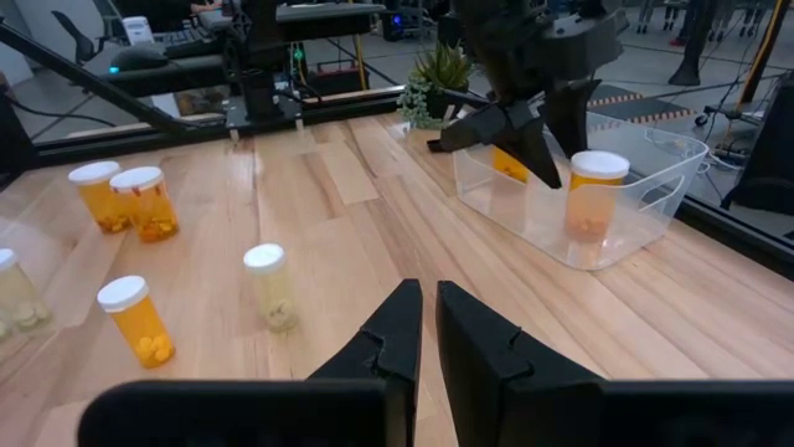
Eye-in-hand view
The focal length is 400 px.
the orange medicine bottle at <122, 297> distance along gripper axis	11.9 cm
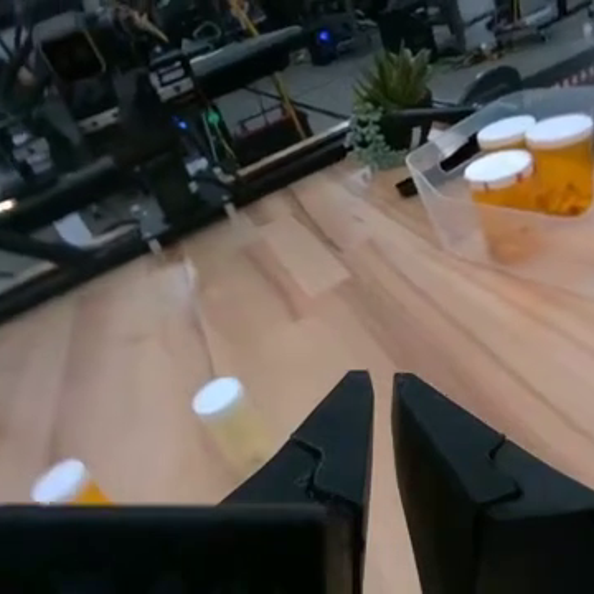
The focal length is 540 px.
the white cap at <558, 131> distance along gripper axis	31.0 cm
